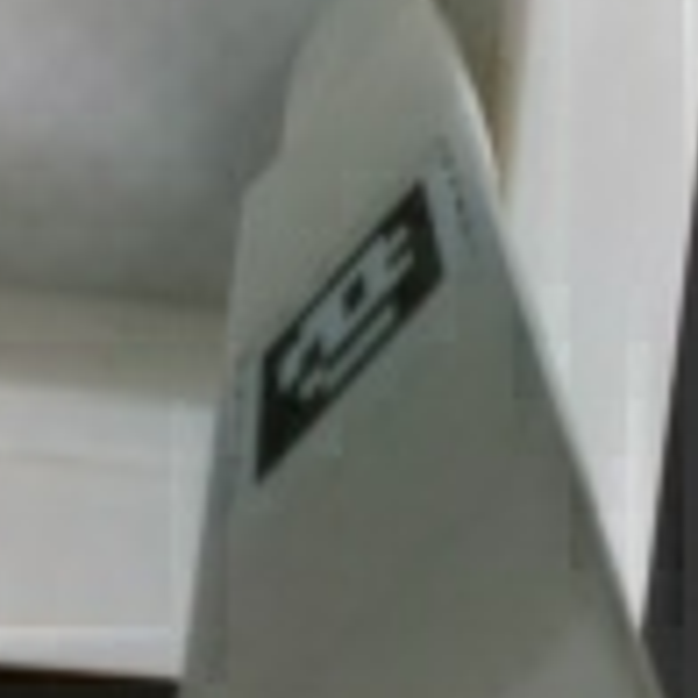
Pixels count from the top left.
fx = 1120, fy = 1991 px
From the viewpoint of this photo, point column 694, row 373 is 203 mm away.
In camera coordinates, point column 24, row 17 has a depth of 185 mm.
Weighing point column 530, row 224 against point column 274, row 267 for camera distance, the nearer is point column 274, row 267.
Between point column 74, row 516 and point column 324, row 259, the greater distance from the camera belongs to point column 74, row 516.
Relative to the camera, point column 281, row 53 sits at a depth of 187 mm.
